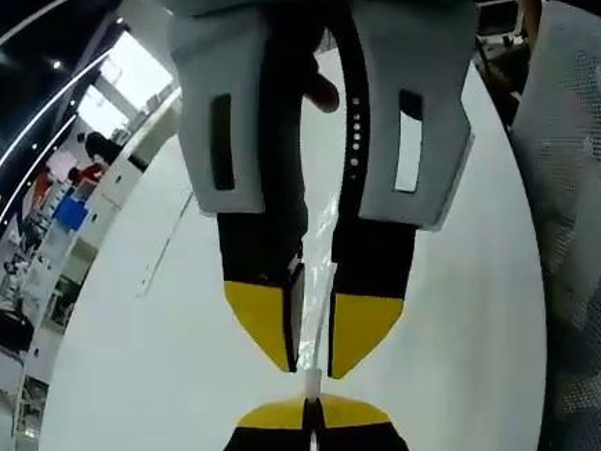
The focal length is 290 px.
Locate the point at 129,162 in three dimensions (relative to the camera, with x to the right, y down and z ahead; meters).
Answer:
(-1.465, -0.581, 2.172)

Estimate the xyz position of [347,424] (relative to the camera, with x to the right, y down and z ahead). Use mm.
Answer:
(14, 60, 73)

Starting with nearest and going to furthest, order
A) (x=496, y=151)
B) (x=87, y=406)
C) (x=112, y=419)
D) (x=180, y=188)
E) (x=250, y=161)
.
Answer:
(x=250, y=161)
(x=496, y=151)
(x=112, y=419)
(x=87, y=406)
(x=180, y=188)

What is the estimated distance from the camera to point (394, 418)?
0.552 ft

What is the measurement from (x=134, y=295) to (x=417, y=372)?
0.529m

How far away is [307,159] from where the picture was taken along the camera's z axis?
1.399ft

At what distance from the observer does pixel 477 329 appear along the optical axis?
175 millimetres

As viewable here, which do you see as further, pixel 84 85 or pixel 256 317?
pixel 84 85

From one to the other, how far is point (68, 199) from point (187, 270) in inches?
87.16

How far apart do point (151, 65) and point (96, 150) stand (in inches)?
74.54

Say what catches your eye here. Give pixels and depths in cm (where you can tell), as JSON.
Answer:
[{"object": "clear zip bag", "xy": [314, 289]}, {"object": "white table", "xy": [133, 383], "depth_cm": 35.1}]

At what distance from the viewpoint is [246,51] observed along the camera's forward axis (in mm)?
61

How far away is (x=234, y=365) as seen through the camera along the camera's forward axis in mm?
274

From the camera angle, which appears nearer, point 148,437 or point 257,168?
point 257,168

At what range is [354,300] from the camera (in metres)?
0.081

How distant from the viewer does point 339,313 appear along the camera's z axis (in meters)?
0.084

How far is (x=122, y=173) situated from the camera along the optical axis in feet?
7.039

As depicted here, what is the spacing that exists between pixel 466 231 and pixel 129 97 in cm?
603.5
